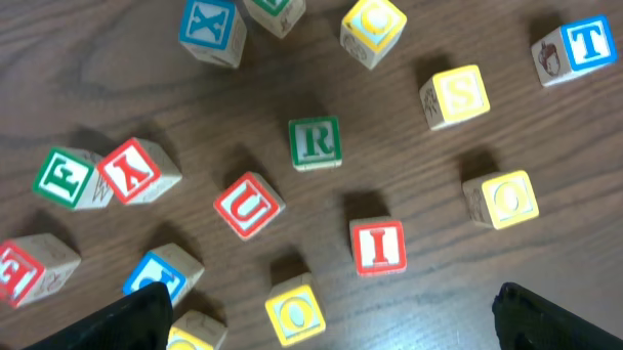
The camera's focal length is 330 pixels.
(1) A bar sliding in from the left side of the image would reach which one last, the yellow-faced cube at column 452, row 93 or the wooden cube at column 39, row 262?
Solution: The yellow-faced cube
(2) Quick one, camera's view: which side of the yellow-faced cube at column 452, row 93 is farther from the gripper, right or left?
Solution: Right
(3) To shift the view from the green-marked cube at column 313, row 132 toward the wooden cube at column 39, row 262, should the camera pan right or left?
Solution: Left
